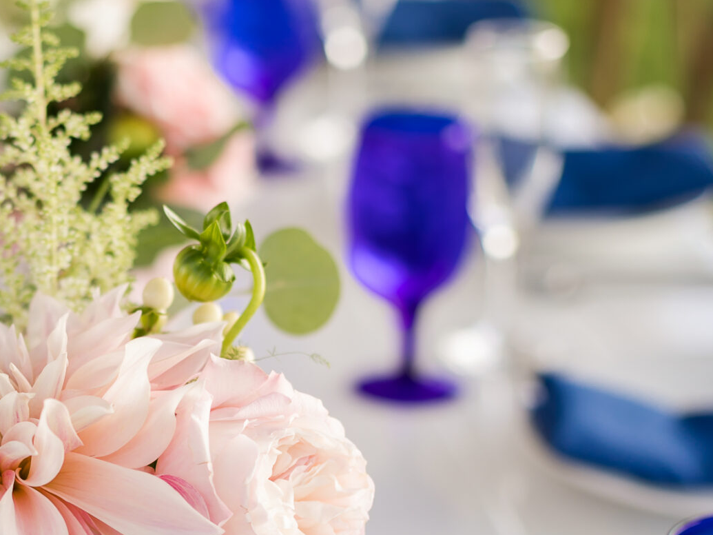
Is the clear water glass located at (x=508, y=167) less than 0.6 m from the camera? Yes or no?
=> no
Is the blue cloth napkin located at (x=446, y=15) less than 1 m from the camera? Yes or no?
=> no
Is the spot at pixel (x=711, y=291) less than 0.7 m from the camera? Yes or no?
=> no
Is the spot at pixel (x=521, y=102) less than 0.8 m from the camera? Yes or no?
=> no
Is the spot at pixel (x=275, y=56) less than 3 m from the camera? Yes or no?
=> yes
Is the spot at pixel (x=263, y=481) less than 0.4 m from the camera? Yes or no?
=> no
